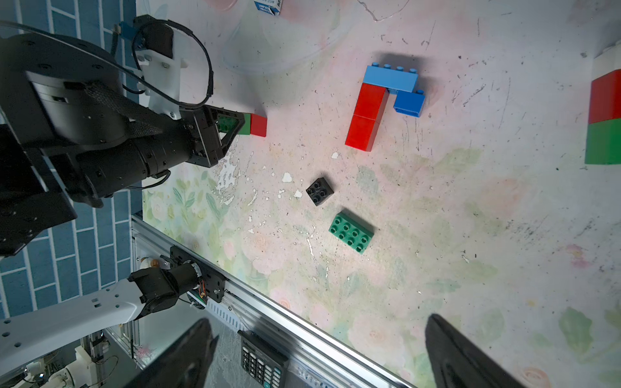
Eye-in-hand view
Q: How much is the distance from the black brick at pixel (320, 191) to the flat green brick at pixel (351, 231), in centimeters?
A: 7.7 cm
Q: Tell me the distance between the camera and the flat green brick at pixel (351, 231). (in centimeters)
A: 34.2 cm
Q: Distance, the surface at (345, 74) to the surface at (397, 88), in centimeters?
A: 9.3 cm
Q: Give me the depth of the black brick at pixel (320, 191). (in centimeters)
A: 35.2 cm
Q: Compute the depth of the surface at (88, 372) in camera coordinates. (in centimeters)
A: 95.4 cm
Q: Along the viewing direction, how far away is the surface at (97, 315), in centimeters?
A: 37.0 cm
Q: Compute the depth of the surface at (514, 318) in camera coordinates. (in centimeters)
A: 27.9 cm
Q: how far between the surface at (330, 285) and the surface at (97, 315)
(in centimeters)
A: 40.1 cm
